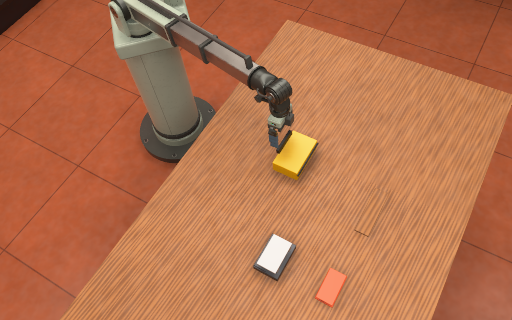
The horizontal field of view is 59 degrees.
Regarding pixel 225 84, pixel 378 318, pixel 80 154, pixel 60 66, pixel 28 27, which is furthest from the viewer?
pixel 28 27

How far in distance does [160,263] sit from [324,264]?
0.539m

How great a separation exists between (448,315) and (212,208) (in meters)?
1.289

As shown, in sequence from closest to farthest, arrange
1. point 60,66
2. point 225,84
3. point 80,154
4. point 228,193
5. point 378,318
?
1. point 378,318
2. point 228,193
3. point 80,154
4. point 225,84
5. point 60,66

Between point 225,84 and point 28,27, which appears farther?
point 28,27

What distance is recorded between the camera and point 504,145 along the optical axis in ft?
8.398

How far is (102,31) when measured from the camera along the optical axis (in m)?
3.313

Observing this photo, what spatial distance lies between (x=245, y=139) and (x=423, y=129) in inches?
26.46

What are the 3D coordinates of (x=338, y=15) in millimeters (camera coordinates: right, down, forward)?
(586, -1027, 3218)

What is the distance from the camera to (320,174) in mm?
1633

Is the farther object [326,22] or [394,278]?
[326,22]

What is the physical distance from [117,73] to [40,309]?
1.571 metres

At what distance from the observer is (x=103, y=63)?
10.296 feet

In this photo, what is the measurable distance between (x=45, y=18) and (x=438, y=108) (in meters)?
2.986

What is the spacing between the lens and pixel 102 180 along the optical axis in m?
2.634

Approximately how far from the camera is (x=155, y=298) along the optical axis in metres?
1.440

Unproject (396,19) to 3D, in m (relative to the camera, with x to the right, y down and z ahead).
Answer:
(0.979, -0.979, 3.154)

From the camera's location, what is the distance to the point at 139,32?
77.42 inches

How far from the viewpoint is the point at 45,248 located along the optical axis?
2.433 metres

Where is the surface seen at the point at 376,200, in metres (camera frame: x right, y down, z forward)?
(0.414, 0.139, 1.554)

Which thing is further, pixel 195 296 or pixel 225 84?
pixel 225 84

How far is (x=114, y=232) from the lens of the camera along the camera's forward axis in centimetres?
245.3

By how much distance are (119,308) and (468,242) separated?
5.660ft
